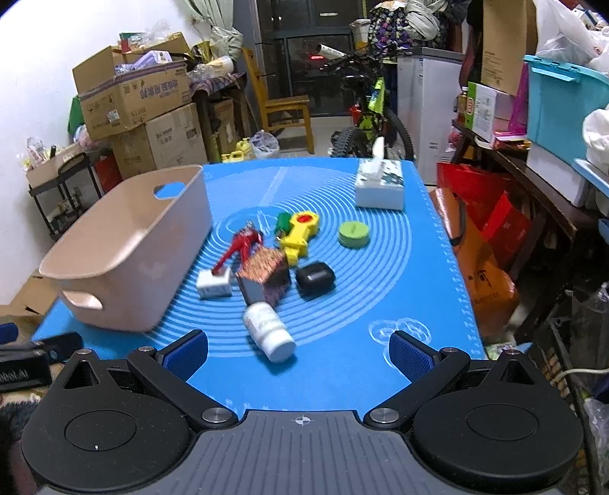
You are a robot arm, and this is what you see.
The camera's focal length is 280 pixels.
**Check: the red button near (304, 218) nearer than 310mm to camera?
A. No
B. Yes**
A

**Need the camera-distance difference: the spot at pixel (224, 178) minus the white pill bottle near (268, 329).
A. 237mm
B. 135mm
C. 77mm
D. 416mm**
D

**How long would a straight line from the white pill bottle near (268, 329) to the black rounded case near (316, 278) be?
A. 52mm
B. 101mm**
B

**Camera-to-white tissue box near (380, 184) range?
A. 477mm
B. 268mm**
A

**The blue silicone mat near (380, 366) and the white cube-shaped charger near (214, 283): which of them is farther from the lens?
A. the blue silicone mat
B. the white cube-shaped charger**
B

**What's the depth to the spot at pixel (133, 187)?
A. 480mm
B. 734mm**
A

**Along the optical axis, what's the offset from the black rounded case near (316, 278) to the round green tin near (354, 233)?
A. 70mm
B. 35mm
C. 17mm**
A

